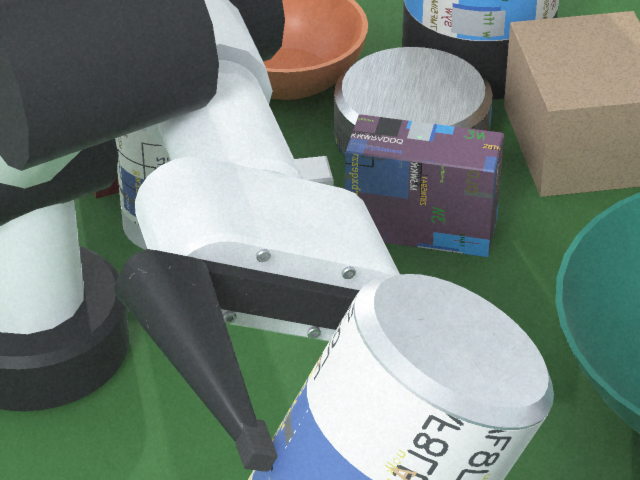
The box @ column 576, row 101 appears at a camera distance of 94 cm.
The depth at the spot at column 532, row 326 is 90 cm.
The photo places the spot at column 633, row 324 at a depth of 88 cm.
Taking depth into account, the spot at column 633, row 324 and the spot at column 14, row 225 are 30 cm apart.
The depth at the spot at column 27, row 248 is 81 cm.
